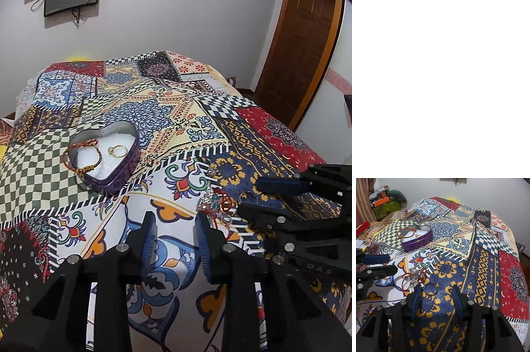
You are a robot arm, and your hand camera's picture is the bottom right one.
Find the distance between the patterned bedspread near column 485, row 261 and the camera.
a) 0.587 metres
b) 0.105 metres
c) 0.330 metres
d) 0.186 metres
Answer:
d) 0.186 metres
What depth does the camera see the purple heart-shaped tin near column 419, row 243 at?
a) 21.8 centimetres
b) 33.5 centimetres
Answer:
a) 21.8 centimetres
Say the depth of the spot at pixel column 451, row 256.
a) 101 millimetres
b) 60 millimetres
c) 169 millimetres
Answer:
c) 169 millimetres
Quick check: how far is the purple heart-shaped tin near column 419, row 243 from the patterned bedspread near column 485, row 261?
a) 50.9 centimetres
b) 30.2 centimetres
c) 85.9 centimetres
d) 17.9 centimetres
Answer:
d) 17.9 centimetres
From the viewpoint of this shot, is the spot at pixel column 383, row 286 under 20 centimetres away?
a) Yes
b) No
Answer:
a) Yes
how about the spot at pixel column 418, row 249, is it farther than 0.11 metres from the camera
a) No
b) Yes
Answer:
b) Yes
